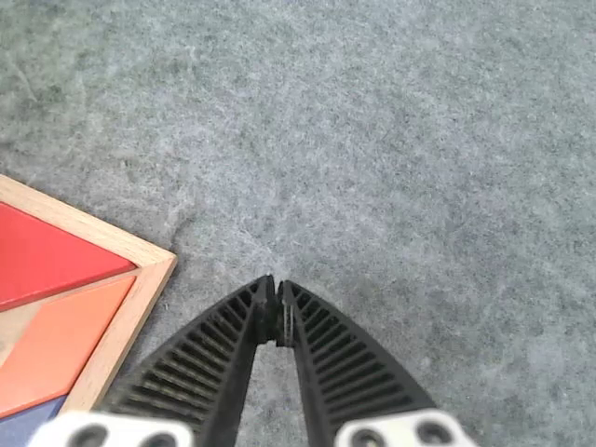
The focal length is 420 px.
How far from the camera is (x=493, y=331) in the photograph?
197 millimetres

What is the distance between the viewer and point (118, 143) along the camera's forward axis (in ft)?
0.642

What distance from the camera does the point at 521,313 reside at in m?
0.202

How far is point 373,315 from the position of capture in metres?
0.189

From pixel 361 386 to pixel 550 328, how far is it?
6.18 inches

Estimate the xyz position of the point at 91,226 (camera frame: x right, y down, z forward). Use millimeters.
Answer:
(-90, 1, 176)

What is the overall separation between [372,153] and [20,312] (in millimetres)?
171

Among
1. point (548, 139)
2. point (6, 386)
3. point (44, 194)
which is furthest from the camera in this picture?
point (548, 139)

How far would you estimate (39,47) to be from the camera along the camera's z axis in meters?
0.204

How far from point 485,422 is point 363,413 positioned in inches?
5.19

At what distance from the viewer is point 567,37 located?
0.893ft

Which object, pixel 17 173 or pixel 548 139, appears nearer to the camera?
pixel 17 173

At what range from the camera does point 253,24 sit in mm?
231

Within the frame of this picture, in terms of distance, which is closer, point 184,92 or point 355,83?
point 184,92

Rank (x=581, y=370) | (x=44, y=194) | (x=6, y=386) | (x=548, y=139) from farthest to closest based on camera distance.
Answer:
(x=548, y=139), (x=581, y=370), (x=44, y=194), (x=6, y=386)

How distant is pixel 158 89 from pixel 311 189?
0.296 ft

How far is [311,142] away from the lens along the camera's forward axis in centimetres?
21.4

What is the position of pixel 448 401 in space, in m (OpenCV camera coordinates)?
(0.061, 0.077, 0.183)

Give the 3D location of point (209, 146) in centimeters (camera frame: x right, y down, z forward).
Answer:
(-4.8, -3.7, 20.3)

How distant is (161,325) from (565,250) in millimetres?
201

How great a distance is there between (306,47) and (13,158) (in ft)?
0.504

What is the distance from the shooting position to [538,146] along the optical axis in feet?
0.784

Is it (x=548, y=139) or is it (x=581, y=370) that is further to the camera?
(x=548, y=139)
